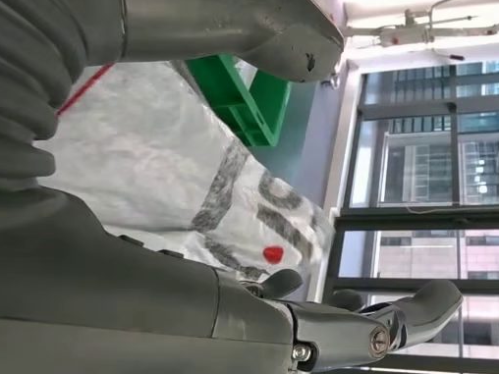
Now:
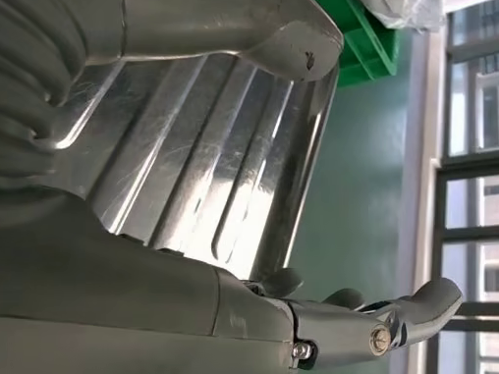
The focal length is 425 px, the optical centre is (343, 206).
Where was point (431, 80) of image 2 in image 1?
[340, 133]
